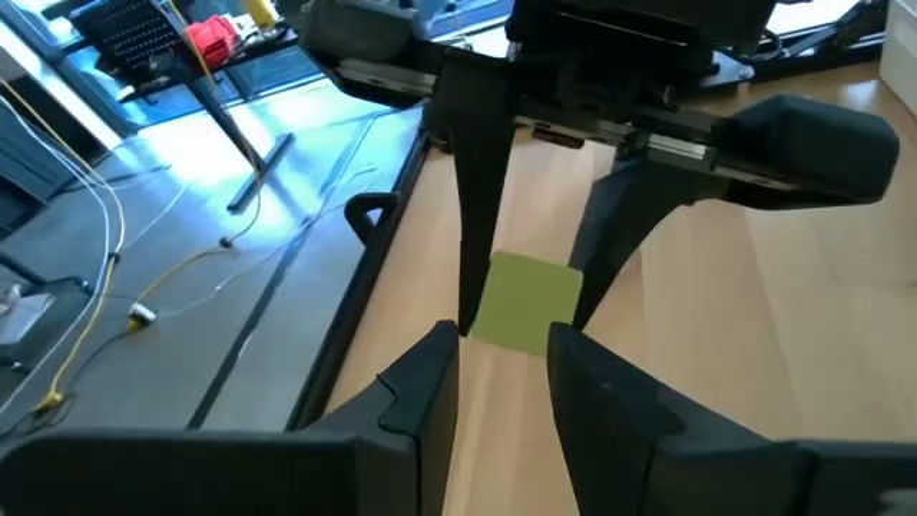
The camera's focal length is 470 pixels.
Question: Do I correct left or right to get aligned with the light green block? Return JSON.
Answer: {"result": "right"}

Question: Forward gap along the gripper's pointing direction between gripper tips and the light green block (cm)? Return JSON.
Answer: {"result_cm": 4.6}

